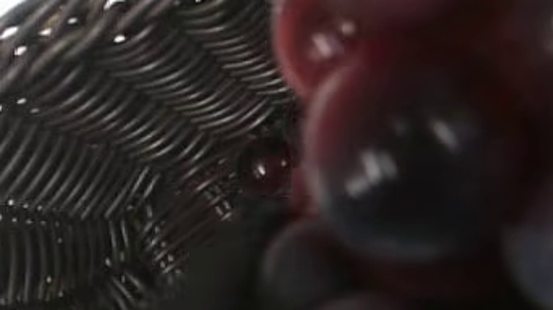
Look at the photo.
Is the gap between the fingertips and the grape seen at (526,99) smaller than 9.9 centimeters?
Yes.
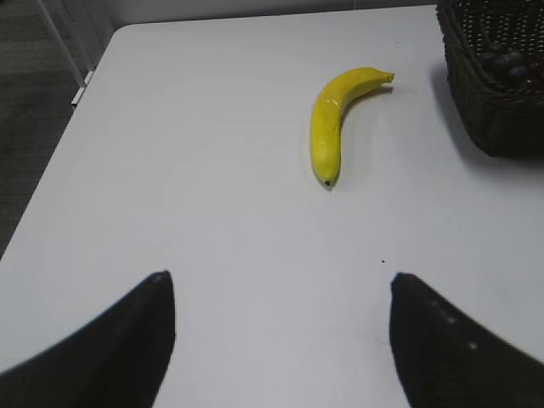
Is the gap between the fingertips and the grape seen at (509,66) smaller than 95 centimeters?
Yes.
